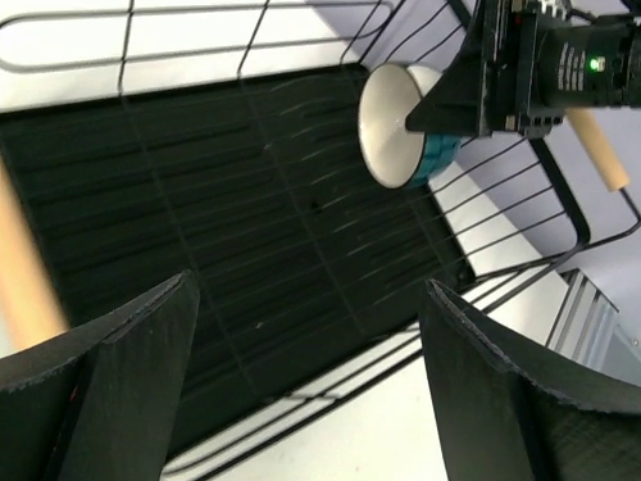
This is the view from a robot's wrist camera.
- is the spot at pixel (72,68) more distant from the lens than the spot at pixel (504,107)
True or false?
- true
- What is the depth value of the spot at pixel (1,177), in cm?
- 20.3 cm
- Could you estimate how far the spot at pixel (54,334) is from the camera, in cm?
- 19.0 cm
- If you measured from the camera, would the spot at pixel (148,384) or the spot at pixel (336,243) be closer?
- the spot at pixel (148,384)
